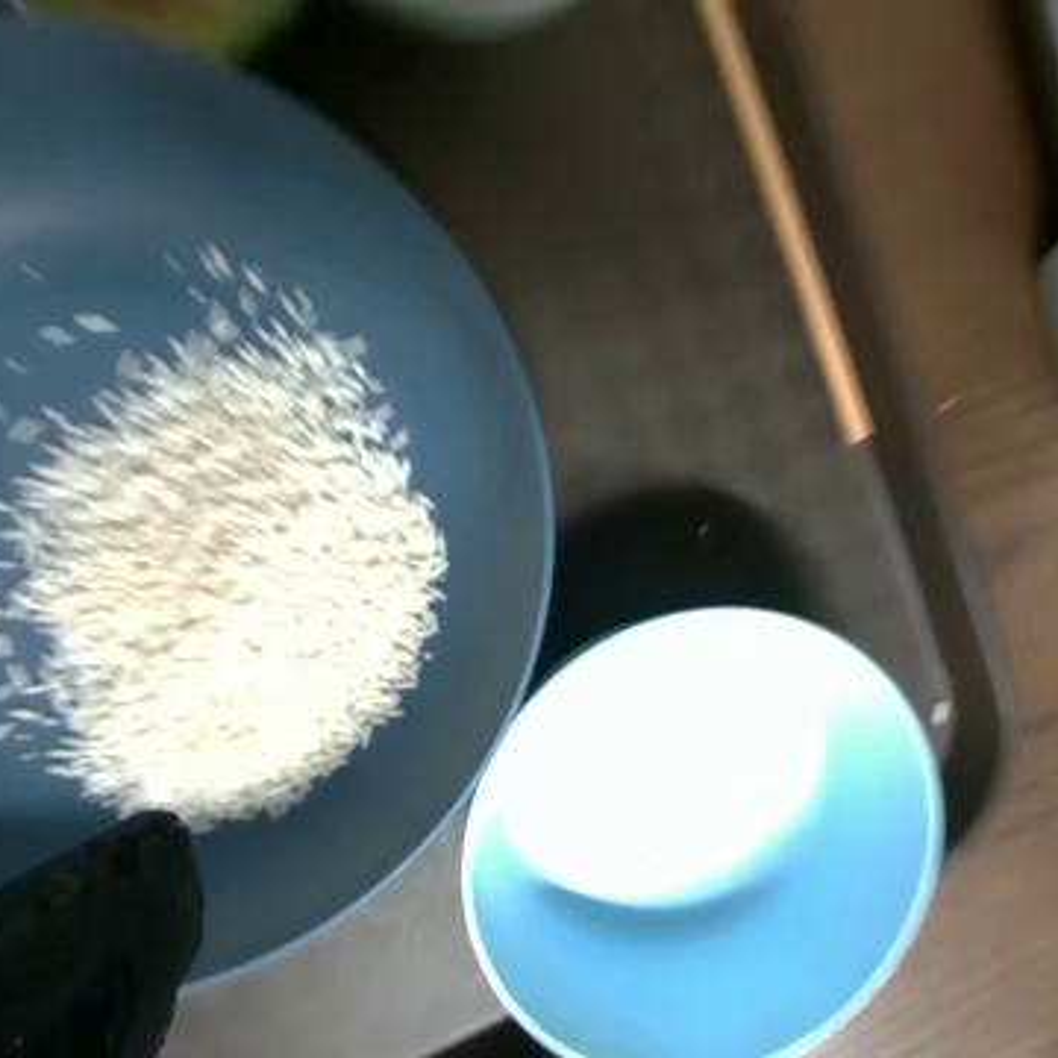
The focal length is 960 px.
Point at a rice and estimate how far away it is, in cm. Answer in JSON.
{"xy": [213, 586], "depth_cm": 23.8}
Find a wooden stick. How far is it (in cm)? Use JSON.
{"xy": [797, 254], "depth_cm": 26.6}
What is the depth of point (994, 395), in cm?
28.5
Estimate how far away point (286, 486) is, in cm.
24.0
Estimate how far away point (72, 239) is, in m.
0.226
